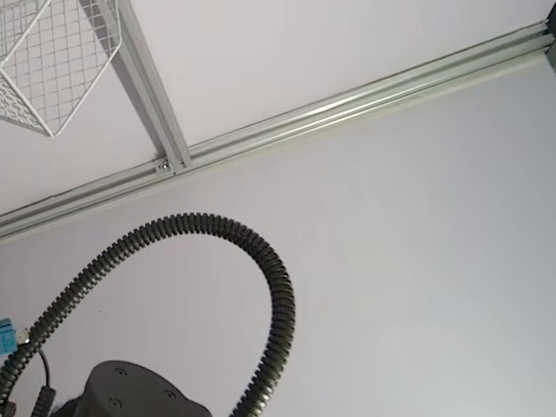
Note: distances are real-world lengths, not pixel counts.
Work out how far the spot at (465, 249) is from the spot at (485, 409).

20.1 cm

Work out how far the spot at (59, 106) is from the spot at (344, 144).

46.2 cm

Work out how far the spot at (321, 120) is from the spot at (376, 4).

21.1 cm

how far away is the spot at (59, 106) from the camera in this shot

69.8 cm

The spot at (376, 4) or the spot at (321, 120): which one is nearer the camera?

the spot at (376, 4)

